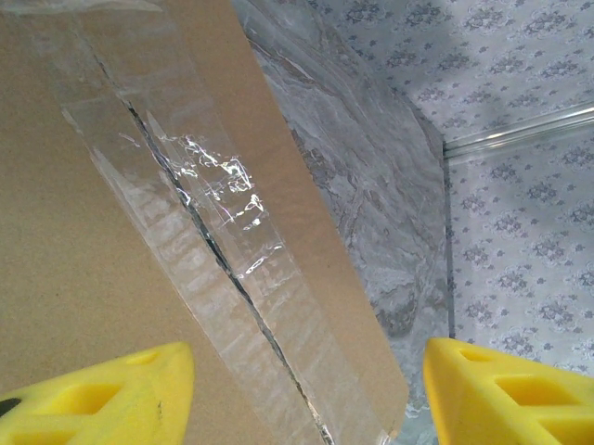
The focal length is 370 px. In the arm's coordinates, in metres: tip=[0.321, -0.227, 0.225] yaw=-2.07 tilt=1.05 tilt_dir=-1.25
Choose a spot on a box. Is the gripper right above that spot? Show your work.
Box: at (229, 264)
Spot straight below the gripper: (209, 349)
Error right in the image ≈ 0.006 m
Error up in the image ≈ 0.029 m
Image right, in the arm's axes = (cos(yaw), sin(yaw)) = (cos(-2.07), sin(-2.07)) = (-0.479, -0.878)
Image up, in the arm's axes = (-sin(yaw), cos(yaw)) = (0.878, -0.479)
Move = error right × image right + error up × image up = 0.006 × (-0.479, -0.878) + 0.029 × (0.878, -0.479) = (0.023, -0.019) m
New position = tip + move = (0.321, -0.227) + (0.023, -0.019) = (0.344, -0.246) m
Length of the move = √(0.023² + (-0.019)²) = 0.030 m
Lined up (within 0.02 m)? 0.030 ≥ 0.02, so no
